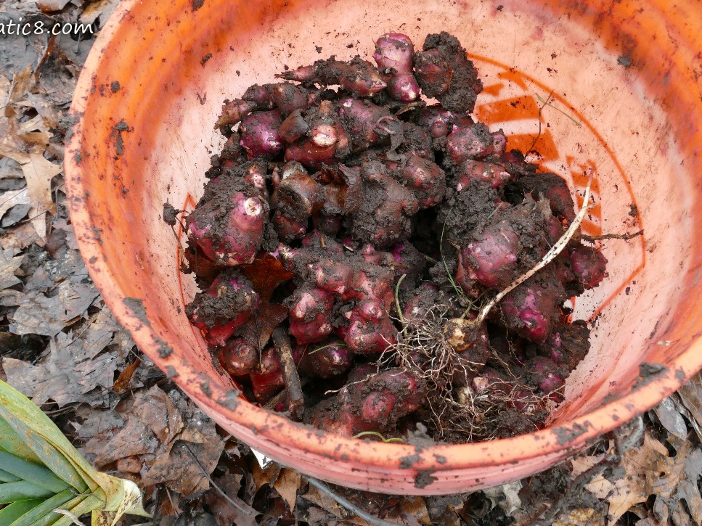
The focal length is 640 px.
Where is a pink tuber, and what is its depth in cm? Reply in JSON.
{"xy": [369, 404], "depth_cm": 28.8}
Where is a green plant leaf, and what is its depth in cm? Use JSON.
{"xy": [18, 416], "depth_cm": 30.7}
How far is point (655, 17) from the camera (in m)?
0.31
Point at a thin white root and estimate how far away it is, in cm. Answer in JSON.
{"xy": [544, 259], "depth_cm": 31.1}
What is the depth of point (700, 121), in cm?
29.6
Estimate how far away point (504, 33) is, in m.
0.37
